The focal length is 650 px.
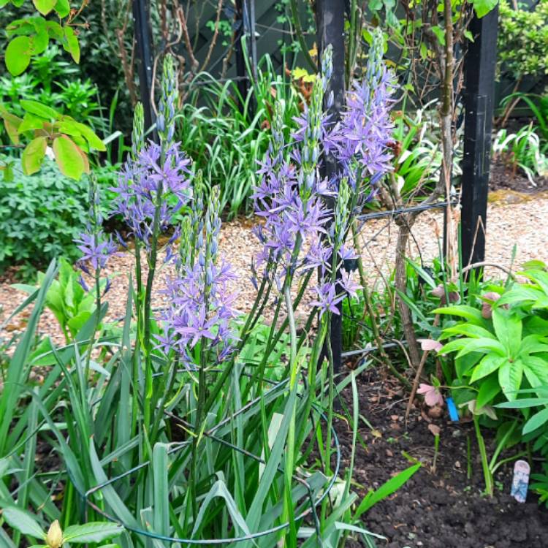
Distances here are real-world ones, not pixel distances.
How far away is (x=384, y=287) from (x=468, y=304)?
0.71 metres

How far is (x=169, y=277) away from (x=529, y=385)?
117 cm

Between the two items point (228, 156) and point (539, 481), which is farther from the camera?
point (228, 156)

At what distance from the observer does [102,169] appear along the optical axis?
4.10m

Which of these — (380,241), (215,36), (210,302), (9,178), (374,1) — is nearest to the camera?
(210,302)

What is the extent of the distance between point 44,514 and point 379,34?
135 centimetres

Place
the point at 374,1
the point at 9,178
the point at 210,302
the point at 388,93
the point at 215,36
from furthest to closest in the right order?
the point at 215,36 > the point at 374,1 > the point at 9,178 > the point at 388,93 > the point at 210,302

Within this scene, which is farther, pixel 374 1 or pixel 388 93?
pixel 374 1

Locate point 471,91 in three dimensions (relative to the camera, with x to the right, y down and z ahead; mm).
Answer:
(718, -662, 2354)

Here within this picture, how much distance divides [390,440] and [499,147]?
409 cm

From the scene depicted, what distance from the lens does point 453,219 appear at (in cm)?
277

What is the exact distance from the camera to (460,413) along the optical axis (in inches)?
83.5

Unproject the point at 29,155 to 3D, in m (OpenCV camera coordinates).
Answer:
(-0.58, -0.28, 1.53)

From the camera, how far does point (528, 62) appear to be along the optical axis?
599 centimetres

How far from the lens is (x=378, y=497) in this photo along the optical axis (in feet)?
4.99

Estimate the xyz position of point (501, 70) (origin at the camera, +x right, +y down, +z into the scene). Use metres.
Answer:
(2.30, -2.05, 6.54)

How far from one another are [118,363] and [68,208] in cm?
229

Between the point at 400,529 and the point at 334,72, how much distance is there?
1.34 meters

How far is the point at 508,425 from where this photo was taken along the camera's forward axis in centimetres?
200

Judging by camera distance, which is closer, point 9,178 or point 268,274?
point 268,274

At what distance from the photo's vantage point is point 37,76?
5141 millimetres

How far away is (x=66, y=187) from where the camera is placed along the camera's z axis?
3.80 metres

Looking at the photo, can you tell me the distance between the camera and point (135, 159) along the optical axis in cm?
125
